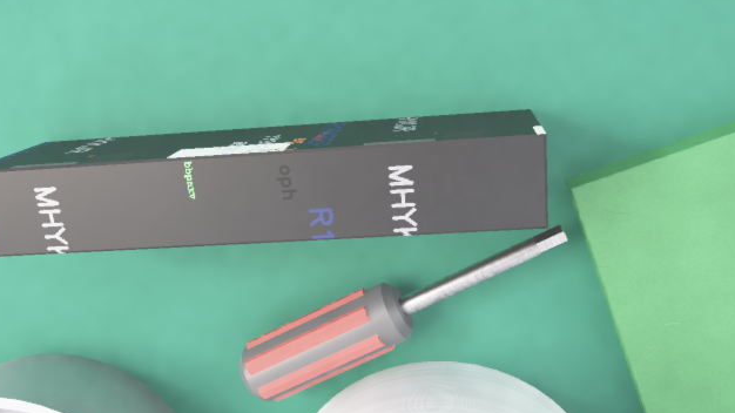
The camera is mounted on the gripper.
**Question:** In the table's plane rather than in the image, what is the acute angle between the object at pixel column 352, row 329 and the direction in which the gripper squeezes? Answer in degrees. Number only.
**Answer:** 29

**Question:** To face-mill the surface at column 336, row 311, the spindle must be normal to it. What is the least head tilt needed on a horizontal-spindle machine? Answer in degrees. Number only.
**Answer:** 22

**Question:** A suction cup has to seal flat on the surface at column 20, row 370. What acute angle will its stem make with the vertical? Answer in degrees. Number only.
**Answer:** 84

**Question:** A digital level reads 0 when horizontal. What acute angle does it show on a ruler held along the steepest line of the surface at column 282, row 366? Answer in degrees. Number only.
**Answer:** 8

